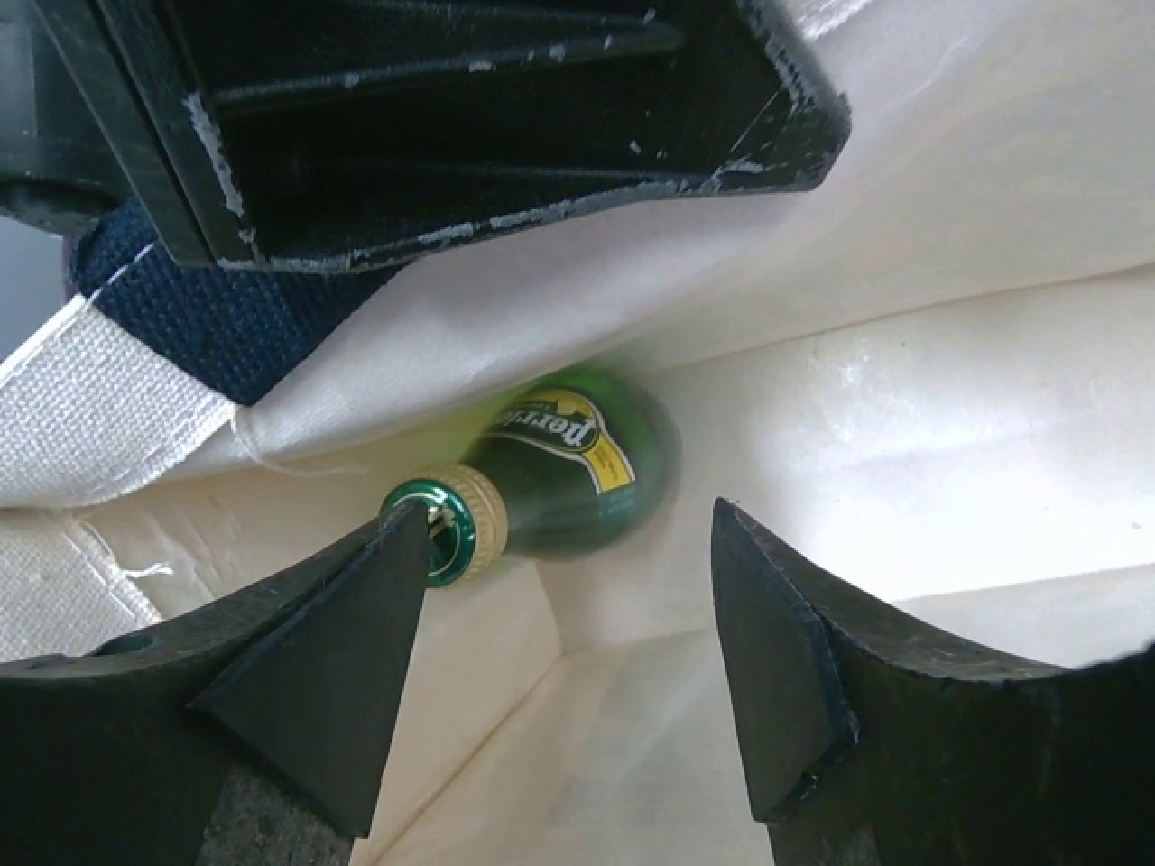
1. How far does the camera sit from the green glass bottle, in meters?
The green glass bottle is at a depth of 0.21 m.
